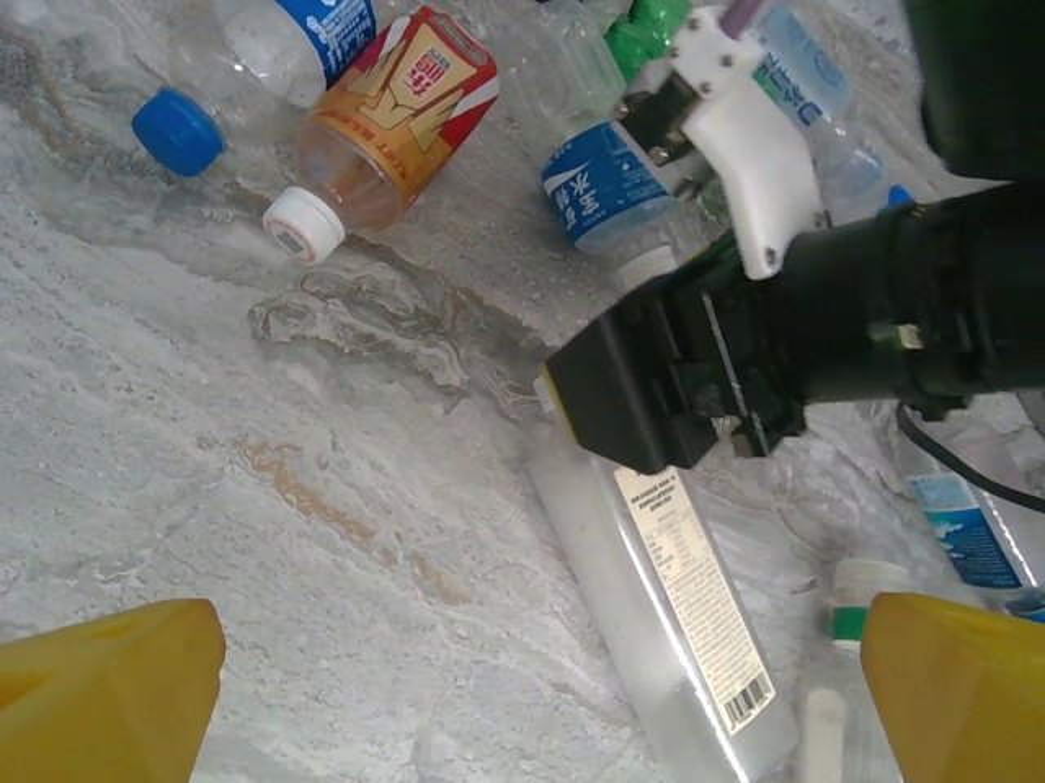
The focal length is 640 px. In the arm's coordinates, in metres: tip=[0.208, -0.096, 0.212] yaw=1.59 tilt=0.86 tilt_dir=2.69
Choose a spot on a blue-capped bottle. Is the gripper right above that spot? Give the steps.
Blue-capped bottle: pixel (252, 61)
Where the gripper would land: (316, 601)
Gap right in the image: about -0.053 m
Gap up in the image: about 0.214 m
Image right, in the arm's axes = (cos(yaw), sin(yaw)) = (cos(1.59), sin(1.59)) = (-0.019, 1.000)
Image up, in the arm's axes = (-sin(yaw), cos(yaw)) = (-1.000, -0.019)
Move = gap right * image right + gap up * image up = -0.053 * (-0.019, 1.000) + 0.214 * (-1.000, -0.019) = (-0.213, -0.057) m
Goal = tip + move = (0.208, -0.096) + (-0.213, -0.057) = (-0.005, -0.153) m
Distance to move = sqrt((-0.213)^2 + (-0.057)^2) = 0.220 m
Lined up (within 0.02 m)? 0.220 >= 0.02, so no
